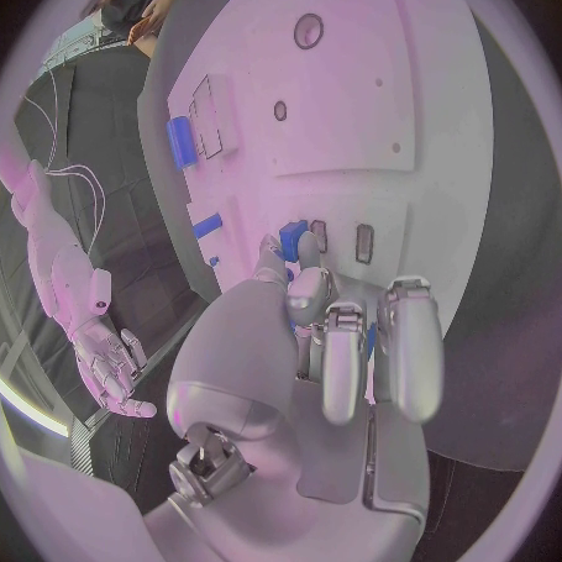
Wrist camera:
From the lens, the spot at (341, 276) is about 13.6 cm away.
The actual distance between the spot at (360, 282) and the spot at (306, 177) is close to 7.9 cm.
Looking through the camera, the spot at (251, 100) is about 11.2 cm away.
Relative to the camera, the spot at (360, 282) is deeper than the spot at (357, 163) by 3.9 cm.
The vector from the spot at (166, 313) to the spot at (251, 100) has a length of 140.9 cm.
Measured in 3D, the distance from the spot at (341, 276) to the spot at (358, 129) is 9.0 cm.
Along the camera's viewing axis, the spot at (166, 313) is 114.8 cm out.
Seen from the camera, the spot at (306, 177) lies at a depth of 12.0 cm.
